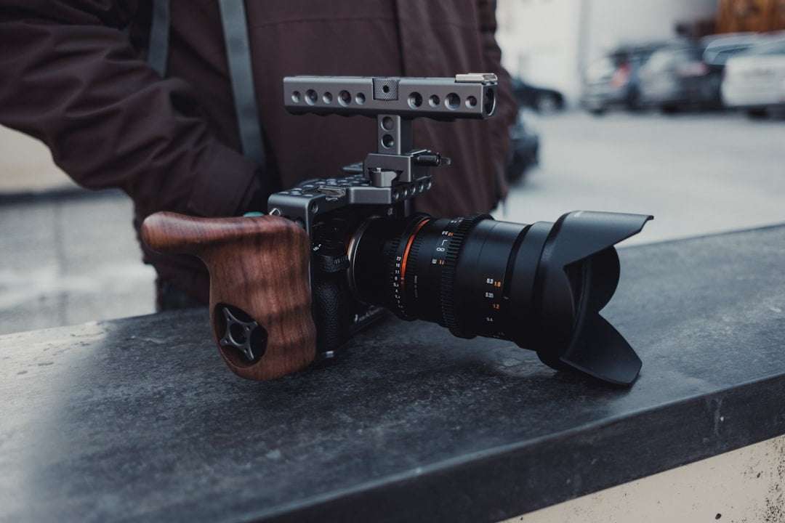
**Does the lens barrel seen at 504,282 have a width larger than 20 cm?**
No.

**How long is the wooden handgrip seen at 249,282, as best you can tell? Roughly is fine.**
Roughly 14 cm.

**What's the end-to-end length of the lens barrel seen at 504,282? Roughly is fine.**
Roughly 18 cm.

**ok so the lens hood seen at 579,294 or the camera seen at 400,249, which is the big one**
The camera.

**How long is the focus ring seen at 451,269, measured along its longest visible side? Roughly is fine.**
Roughly 8 cm.

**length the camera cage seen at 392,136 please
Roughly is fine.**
Roughly 19 cm.

